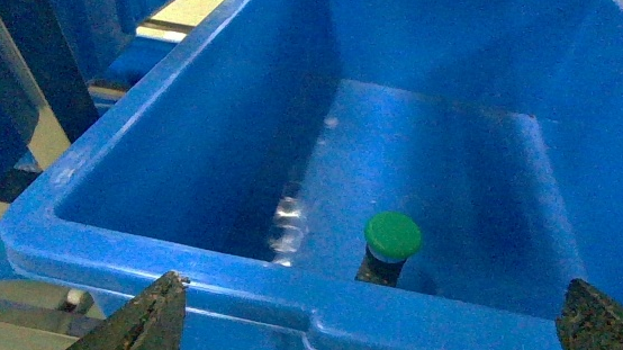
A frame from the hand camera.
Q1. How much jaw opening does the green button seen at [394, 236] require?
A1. 37mm wide.

